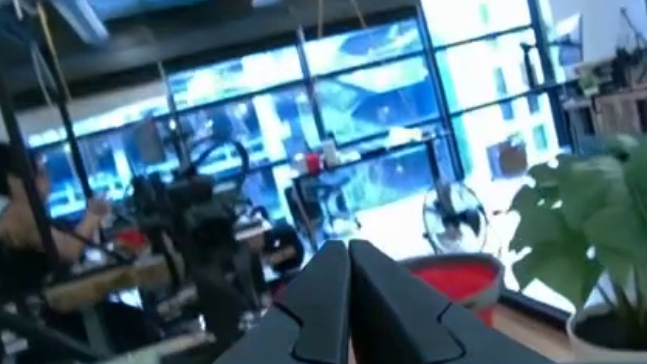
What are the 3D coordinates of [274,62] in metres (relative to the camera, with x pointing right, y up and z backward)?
(-0.459, 1.115, -4.692)

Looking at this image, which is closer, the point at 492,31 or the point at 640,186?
the point at 640,186

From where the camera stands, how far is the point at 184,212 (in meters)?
0.61

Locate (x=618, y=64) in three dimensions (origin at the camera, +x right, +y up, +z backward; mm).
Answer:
(2147, 859, -3707)

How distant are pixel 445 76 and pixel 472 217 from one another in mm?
1869

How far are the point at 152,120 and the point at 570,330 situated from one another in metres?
4.48

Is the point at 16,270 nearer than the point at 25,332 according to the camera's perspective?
No

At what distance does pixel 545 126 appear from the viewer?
4788 mm

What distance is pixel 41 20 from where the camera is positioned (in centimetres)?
407.8

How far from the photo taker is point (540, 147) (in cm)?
485.1

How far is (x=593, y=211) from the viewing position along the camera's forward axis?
0.32 m

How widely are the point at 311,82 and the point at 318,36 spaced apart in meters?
0.44

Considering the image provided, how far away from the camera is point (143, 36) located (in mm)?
4476

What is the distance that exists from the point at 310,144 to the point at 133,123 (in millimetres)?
1607

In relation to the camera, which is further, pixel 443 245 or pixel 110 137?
pixel 110 137

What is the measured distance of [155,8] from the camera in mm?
4483

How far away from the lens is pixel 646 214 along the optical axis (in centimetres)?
30.8
